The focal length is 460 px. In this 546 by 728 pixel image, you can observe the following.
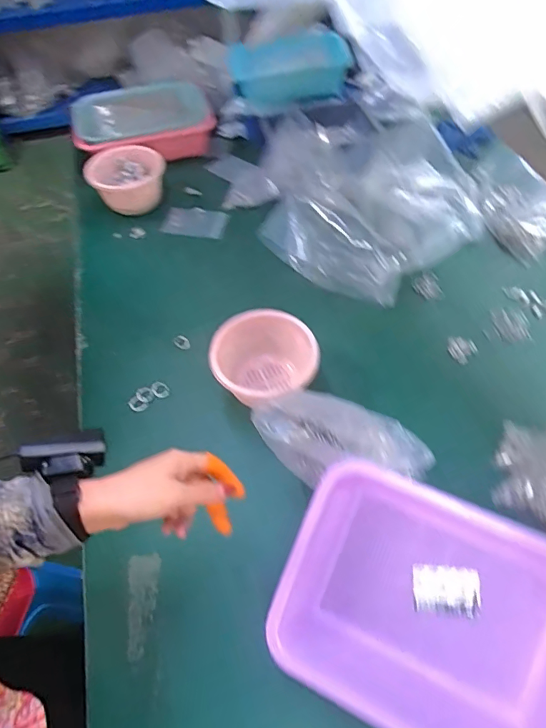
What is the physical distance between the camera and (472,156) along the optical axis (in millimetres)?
1080

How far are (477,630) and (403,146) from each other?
2.747 ft

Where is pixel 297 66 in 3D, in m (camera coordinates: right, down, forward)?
(0.053, -0.643, 1.004)

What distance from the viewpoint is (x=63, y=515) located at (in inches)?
15.49

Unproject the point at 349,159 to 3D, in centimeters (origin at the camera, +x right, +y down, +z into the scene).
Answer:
(15.0, -40.2, 91.4)

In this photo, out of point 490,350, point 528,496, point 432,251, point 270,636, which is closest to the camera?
point 270,636

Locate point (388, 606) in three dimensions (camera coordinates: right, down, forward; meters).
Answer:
(0.130, 0.272, 0.524)

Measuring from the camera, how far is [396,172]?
35.01 inches

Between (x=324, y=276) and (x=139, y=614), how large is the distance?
0.602 meters

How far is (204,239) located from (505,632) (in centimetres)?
80.4

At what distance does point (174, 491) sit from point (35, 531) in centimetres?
11.4

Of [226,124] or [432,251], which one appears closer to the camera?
[432,251]

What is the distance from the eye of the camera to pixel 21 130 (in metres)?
2.313

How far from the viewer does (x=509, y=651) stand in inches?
19.06

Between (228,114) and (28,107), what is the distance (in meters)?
1.718

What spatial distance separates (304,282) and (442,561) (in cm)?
53.0

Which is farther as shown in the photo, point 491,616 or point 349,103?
point 349,103

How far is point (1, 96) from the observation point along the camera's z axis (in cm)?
219.2

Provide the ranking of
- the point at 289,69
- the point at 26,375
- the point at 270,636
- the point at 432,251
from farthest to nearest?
the point at 26,375 → the point at 289,69 → the point at 432,251 → the point at 270,636

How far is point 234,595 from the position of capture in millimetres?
599

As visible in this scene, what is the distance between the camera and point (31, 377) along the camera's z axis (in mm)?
1594

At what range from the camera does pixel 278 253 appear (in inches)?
33.41

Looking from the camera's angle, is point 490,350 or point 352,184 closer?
point 490,350
